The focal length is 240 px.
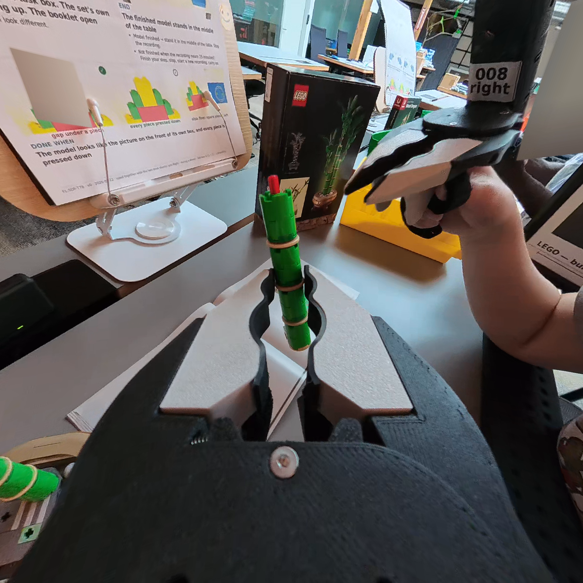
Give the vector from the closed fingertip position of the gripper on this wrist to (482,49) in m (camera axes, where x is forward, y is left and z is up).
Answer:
(0.041, -0.152, 0.177)

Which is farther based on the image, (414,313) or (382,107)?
(382,107)

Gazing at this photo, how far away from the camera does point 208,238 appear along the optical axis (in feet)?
1.528

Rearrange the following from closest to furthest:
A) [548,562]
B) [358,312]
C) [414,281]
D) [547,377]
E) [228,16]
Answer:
[358,312] < [548,562] < [228,16] < [547,377] < [414,281]

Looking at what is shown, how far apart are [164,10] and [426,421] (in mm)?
440

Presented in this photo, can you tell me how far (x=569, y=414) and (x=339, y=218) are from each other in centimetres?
62.5

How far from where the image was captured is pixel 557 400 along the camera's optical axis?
13.90 inches

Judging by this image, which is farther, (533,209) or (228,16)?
(533,209)

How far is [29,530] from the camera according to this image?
15.9 centimetres

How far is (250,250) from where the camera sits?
0.469 metres

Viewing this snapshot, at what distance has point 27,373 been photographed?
0.263 m

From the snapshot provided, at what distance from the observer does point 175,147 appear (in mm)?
318

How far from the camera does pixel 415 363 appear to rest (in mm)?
76

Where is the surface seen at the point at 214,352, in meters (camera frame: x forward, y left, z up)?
(0.080, 0.025, -0.020)

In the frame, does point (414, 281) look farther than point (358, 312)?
Yes

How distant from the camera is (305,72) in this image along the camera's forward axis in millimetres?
345

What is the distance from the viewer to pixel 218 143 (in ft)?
1.205

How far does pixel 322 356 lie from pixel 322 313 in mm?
22

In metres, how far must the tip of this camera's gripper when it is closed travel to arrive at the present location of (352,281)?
0.338

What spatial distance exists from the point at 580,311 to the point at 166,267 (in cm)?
58.9

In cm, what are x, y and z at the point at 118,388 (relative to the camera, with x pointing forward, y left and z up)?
(27.0, 19.1, -10.7)

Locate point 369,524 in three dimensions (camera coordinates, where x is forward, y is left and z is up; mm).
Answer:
(42, -13, -40)

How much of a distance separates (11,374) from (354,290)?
18.35 inches

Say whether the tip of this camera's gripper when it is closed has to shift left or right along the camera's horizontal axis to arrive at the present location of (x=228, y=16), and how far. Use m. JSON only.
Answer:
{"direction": "left", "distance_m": 0.086}

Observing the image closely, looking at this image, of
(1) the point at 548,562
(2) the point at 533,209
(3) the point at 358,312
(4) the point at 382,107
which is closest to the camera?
(3) the point at 358,312

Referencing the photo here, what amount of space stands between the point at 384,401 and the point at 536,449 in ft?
1.290

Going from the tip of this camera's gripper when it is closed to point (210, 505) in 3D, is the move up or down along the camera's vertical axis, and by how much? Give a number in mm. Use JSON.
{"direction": "down", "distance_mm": 53}
